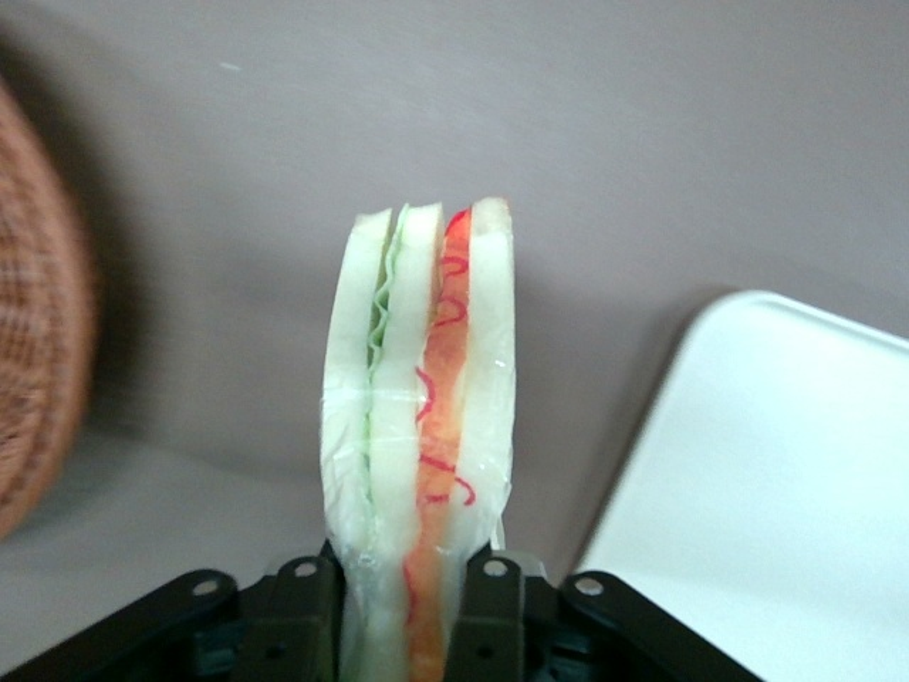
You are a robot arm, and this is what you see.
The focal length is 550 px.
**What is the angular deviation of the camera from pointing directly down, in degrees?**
14 deg.

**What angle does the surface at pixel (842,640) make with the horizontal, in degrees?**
1 deg.

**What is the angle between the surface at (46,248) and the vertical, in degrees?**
85 deg.

